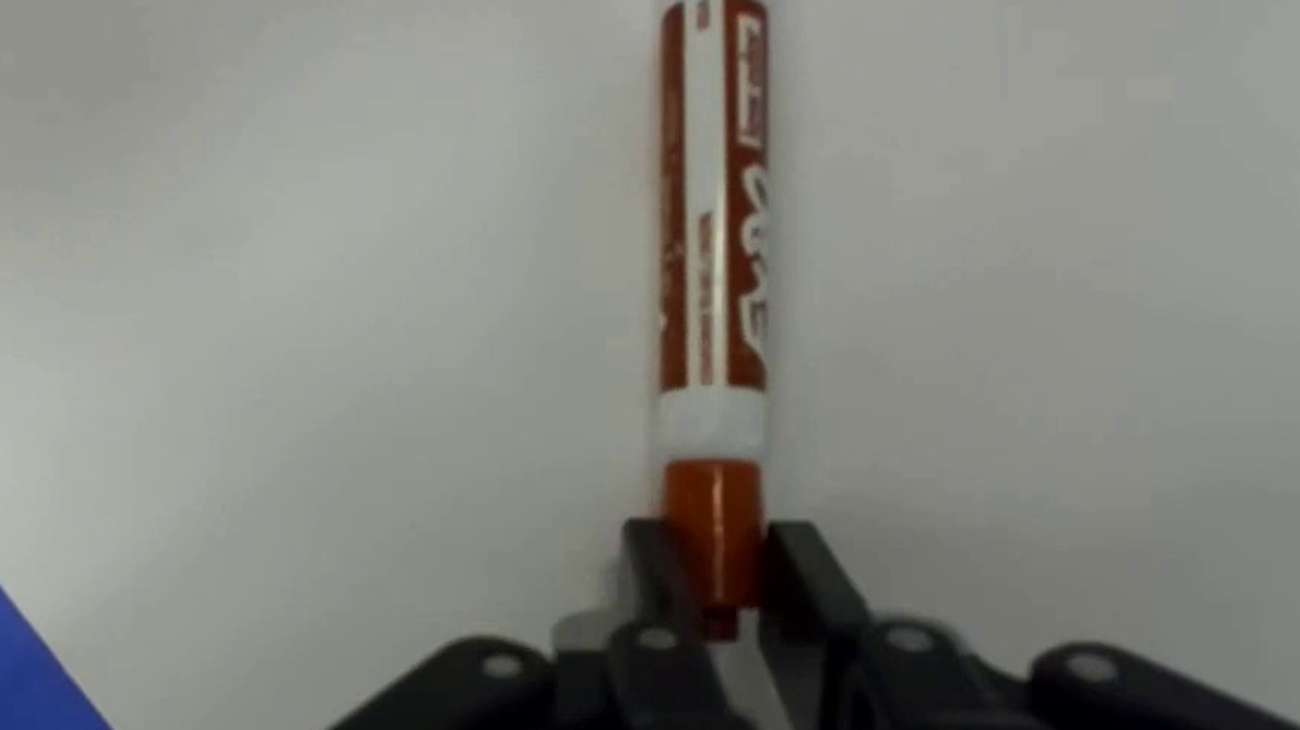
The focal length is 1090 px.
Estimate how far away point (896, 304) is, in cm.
19.9
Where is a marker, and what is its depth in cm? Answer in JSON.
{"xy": [718, 507], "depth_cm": 16.6}
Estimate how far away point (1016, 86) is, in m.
0.205
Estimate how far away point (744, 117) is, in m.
0.174
